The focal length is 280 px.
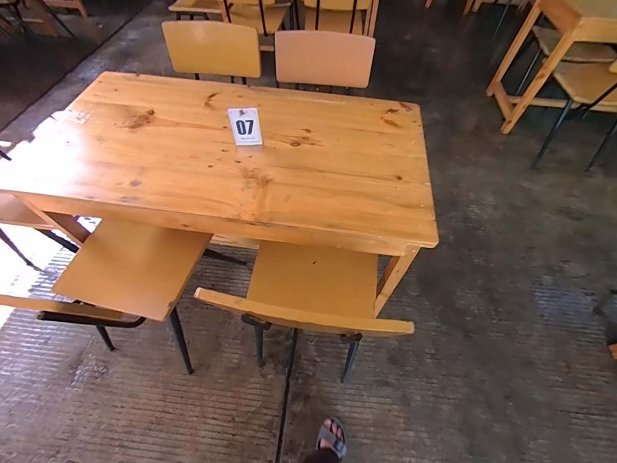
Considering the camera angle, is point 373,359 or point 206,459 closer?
point 206,459

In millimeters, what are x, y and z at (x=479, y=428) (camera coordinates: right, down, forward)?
(634, 727, 1038)

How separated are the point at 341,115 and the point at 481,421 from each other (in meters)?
1.225

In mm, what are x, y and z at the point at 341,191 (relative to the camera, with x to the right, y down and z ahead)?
(88, -109, 758)

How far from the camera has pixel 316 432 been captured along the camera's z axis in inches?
41.06

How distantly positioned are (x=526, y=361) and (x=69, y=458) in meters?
1.761

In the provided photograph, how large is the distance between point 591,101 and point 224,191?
1920 mm

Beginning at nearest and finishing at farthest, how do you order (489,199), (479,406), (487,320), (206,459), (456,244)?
(206,459) < (479,406) < (487,320) < (456,244) < (489,199)

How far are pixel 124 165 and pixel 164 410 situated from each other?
893 millimetres

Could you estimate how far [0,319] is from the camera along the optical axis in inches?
44.78

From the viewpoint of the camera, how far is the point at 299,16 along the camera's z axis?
230.7 cm

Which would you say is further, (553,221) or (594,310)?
(553,221)

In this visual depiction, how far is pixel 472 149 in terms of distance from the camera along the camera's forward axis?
175.6 centimetres

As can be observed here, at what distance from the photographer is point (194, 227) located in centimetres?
79.7

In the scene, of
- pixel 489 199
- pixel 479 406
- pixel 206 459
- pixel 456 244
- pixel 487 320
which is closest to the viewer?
pixel 206 459

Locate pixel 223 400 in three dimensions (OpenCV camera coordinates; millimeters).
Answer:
(-325, 647, 1081)

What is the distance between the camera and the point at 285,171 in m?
0.782

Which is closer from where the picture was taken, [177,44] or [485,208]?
[177,44]

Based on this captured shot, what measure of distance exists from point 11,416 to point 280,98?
1.478 metres

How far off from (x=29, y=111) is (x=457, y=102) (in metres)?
2.807

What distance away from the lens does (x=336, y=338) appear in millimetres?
1211

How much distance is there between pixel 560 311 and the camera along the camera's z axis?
1.271 m

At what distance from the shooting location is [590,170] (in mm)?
1734
